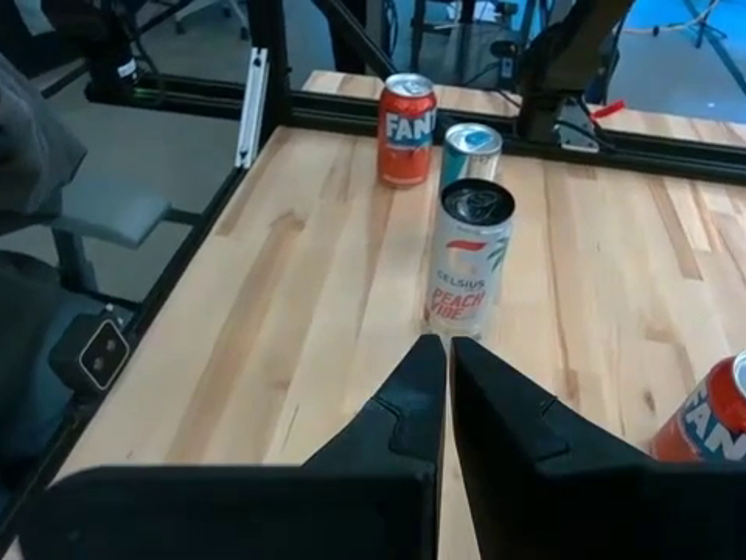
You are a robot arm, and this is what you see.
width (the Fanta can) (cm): 6
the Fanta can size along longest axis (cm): 13
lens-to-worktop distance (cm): 49
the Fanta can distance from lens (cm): 55
